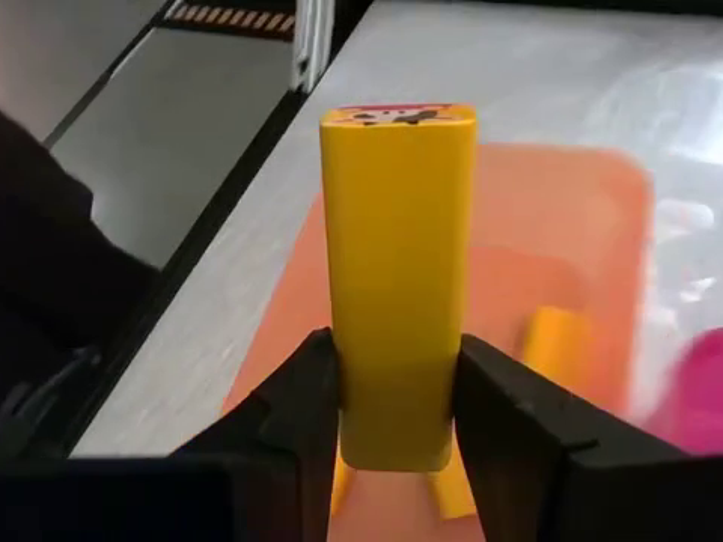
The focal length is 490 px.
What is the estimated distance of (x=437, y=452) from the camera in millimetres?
97

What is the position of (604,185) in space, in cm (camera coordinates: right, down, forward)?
(13.2, -4.6, 27.0)

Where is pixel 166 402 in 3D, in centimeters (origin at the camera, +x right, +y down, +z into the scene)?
(-10.9, 7.3, 26.7)

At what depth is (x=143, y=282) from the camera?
0.325 m

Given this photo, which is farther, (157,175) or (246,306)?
(157,175)

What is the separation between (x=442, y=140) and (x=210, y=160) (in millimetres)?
1478

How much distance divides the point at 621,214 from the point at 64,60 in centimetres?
222.1

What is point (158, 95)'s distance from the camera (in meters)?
1.670

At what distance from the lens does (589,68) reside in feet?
1.035

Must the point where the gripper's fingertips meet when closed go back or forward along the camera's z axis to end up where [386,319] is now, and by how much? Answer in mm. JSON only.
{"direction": "back", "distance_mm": 24}

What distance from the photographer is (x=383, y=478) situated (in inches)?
8.66

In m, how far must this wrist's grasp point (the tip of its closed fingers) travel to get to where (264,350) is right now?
0.159

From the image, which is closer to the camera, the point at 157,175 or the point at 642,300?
the point at 642,300

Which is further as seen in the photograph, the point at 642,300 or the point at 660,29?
the point at 660,29

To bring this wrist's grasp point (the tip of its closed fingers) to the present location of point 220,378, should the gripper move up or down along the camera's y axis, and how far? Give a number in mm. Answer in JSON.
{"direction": "down", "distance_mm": 41}

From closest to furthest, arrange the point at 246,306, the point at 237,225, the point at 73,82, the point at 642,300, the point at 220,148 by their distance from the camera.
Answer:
the point at 642,300 < the point at 246,306 < the point at 237,225 < the point at 220,148 < the point at 73,82

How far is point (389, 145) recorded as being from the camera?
0.238 ft

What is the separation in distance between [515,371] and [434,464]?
2.9 cm

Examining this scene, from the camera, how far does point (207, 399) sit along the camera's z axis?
0.859 ft

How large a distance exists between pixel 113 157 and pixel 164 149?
193mm

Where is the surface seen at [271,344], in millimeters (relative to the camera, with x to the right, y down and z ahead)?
(-48, 39, 257)

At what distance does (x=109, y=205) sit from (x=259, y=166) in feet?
4.321

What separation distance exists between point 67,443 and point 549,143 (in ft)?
1.083

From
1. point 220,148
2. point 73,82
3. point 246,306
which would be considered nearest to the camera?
point 246,306

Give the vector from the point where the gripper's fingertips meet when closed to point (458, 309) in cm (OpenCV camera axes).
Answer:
(1.0, -1.2, -2.4)

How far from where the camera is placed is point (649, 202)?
259mm

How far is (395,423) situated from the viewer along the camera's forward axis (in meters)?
0.094
